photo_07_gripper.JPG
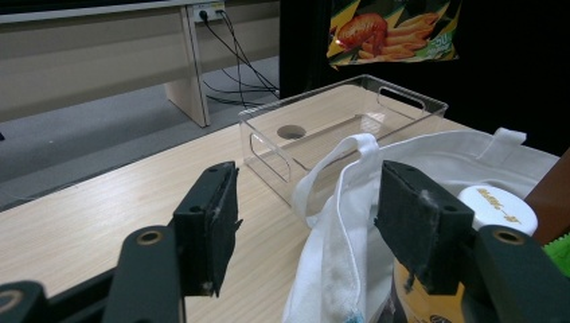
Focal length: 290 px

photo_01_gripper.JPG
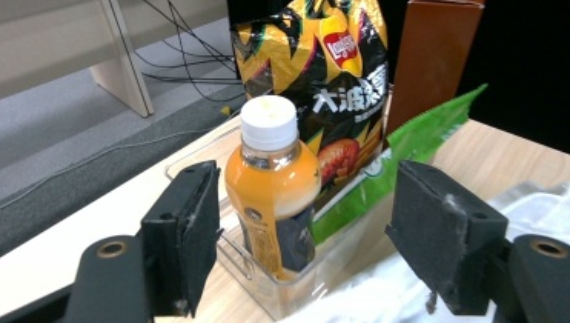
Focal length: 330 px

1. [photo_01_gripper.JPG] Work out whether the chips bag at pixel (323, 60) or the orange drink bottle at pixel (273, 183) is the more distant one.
The chips bag.
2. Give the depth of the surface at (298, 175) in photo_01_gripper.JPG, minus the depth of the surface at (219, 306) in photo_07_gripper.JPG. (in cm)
-7.1 cm.
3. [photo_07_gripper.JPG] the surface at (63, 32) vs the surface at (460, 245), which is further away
The surface at (63, 32).
